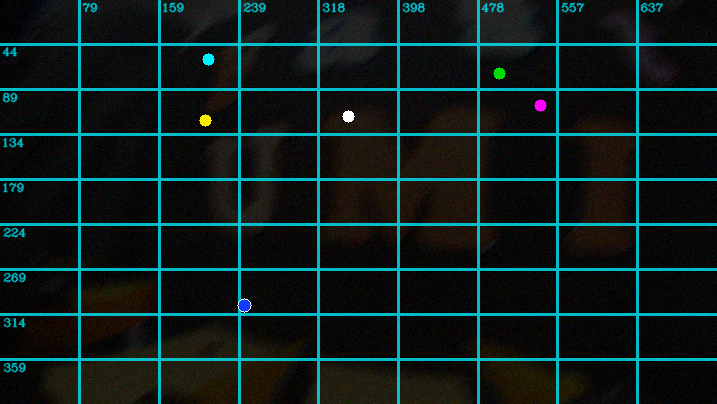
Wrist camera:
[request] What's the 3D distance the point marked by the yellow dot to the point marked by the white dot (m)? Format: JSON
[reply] {"answer_m": 0.543}
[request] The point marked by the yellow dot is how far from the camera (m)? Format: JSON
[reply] {"answer_m": 0.843}
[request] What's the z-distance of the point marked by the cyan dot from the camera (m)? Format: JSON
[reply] {"answer_m": 0.857}
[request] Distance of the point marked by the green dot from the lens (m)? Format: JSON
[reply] {"answer_m": 0.513}
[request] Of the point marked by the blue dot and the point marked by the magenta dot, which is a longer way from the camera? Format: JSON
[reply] {"answer": "point marked by the blue dot"}
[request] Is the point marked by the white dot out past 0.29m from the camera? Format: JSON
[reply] {"answer": true}
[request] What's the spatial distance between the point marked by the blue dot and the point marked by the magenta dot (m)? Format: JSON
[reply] {"answer_m": 0.932}
